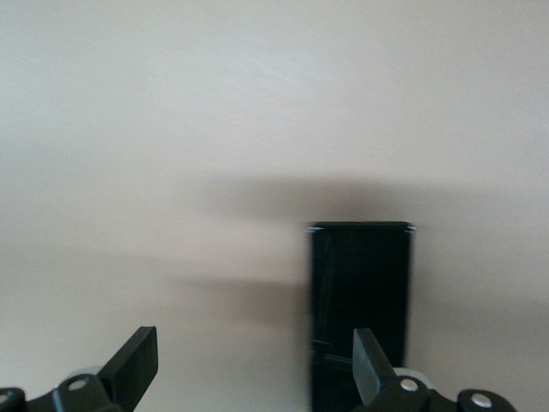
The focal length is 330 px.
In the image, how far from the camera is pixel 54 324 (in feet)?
0.872

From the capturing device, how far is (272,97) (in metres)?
0.217

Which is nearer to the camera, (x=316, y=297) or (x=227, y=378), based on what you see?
(x=316, y=297)

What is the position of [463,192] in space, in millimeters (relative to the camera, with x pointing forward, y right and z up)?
(221, 125, 11)

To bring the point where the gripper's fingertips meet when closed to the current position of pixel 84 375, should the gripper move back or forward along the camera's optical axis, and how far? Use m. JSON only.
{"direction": "back", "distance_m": 0.054}

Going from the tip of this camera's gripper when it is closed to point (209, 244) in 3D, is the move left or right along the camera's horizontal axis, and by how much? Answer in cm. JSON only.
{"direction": "left", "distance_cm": 3.9}

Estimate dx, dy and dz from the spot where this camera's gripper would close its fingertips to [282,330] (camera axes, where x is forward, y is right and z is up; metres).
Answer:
(0.087, 0.014, -0.029)

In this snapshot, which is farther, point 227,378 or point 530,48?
point 227,378

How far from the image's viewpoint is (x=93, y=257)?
9.88 inches

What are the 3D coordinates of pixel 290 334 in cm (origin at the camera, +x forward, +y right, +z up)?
(25.2, 1.0, -9.5)

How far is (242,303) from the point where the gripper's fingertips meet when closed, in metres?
0.087

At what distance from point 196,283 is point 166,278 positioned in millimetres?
23

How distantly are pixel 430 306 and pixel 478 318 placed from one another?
0.116 feet

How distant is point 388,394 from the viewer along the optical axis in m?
0.100

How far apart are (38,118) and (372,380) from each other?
0.864 ft

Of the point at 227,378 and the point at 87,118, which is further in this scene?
the point at 227,378

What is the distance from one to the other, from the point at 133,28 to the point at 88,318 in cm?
21.7

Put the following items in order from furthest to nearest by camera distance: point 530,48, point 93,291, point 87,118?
1. point 93,291
2. point 87,118
3. point 530,48

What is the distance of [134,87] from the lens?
22.2 cm

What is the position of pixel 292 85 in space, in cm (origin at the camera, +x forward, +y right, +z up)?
(21.5, 1.0, 8.1)

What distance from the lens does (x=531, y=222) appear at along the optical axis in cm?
22.1

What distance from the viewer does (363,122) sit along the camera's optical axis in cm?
21.7

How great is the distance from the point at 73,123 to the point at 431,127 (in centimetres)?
24.3

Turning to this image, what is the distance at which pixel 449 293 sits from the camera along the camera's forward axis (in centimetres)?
23.6

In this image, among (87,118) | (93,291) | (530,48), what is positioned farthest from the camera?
(93,291)

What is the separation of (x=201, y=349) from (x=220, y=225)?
0.103 meters

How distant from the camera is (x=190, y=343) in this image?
10.23 inches
